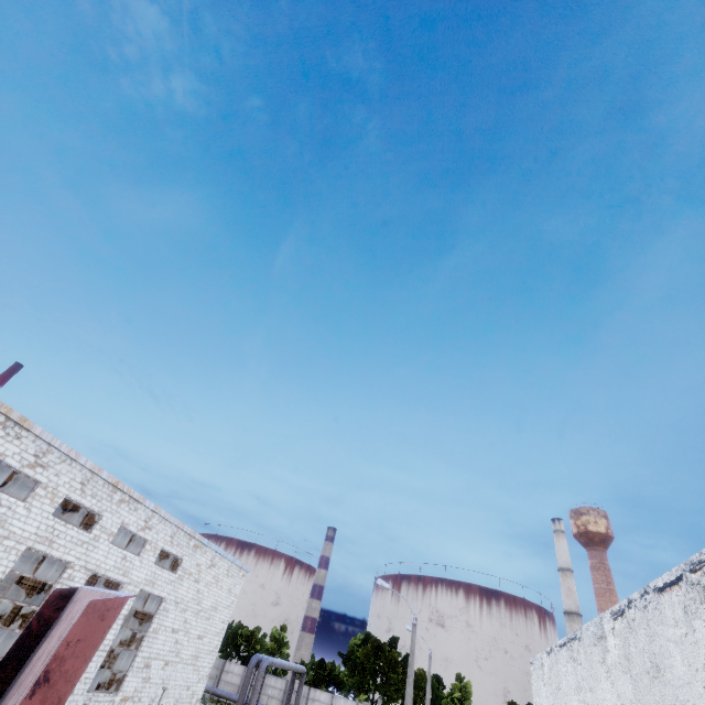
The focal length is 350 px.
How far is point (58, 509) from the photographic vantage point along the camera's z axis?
3288 cm

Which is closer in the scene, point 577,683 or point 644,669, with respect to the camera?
point 644,669

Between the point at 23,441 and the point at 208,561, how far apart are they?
1898cm

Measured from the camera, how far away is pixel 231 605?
33156 millimetres

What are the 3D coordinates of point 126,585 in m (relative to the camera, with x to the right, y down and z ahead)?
(-14.47, 14.89, 22.53)

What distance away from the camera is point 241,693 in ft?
96.5

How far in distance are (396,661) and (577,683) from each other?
4248 cm

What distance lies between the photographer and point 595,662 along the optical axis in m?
8.47

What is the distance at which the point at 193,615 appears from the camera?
28.3 m

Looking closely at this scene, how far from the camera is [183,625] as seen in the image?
2730cm

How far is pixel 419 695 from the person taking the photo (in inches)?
1697

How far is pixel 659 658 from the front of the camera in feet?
19.1

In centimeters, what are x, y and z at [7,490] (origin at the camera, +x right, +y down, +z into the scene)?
(-2956, 1183, 3017)

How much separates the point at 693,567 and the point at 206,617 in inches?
1411

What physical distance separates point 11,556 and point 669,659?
80.1 feet

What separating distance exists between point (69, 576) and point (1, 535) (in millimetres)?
4808

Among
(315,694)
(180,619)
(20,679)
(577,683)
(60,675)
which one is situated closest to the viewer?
(60,675)

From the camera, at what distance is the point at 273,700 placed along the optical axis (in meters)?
41.3

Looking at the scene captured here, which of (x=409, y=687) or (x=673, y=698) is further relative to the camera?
(x=409, y=687)

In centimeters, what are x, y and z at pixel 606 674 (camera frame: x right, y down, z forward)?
(565, 717, 784)

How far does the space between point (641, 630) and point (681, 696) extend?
47.4 inches

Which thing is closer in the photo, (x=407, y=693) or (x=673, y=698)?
(x=673, y=698)

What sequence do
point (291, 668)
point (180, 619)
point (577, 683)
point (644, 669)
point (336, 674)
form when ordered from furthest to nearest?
point (336, 674), point (291, 668), point (180, 619), point (577, 683), point (644, 669)
